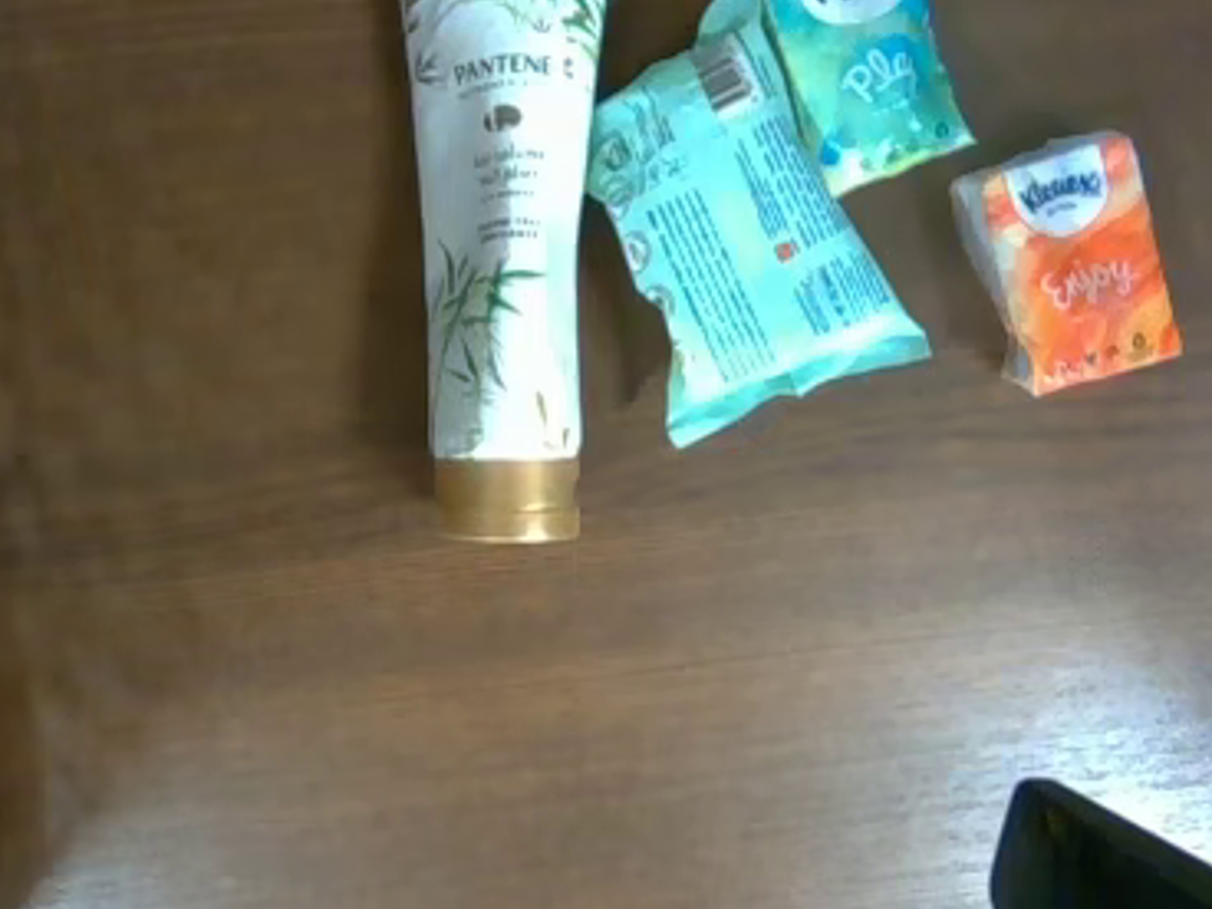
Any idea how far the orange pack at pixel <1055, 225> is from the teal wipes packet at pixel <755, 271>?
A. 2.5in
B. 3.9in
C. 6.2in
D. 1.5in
B.

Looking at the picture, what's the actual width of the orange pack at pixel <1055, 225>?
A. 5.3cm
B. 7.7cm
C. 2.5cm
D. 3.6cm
A.

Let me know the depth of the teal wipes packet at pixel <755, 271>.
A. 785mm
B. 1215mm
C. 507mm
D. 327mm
D.

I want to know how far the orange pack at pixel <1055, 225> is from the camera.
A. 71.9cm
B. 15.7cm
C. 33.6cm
C.

